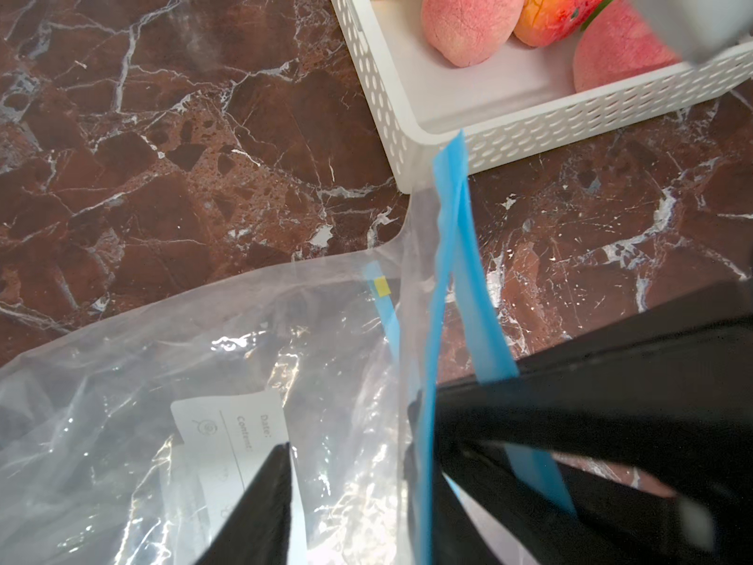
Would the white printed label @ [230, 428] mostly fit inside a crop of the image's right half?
No.
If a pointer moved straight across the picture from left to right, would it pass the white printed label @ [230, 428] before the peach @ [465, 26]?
Yes.
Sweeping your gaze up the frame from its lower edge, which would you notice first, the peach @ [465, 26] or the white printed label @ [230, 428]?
The white printed label.
